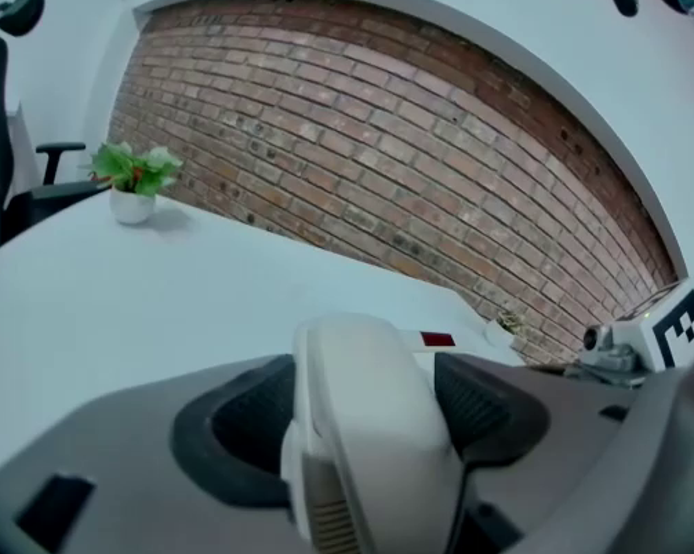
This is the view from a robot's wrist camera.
> In this picture, how far from the camera is point (387, 226)? Reply in plain English.
Its depth is about 59.9 centimetres.
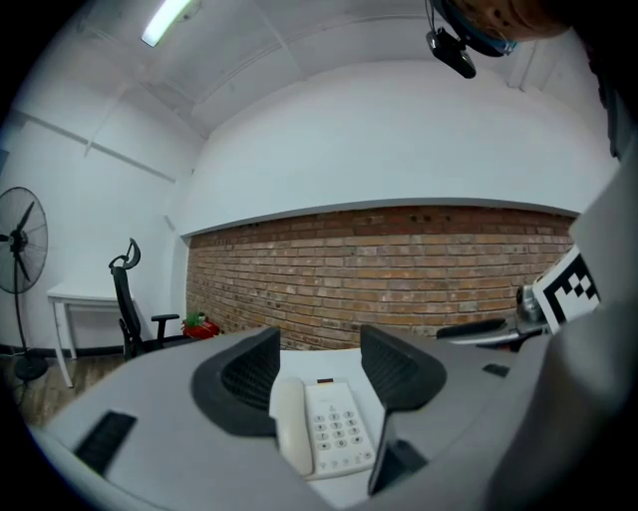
> In this picture, how far from the camera is point (212, 313)? Reply in plain English.
Its depth is about 118.8 centimetres.
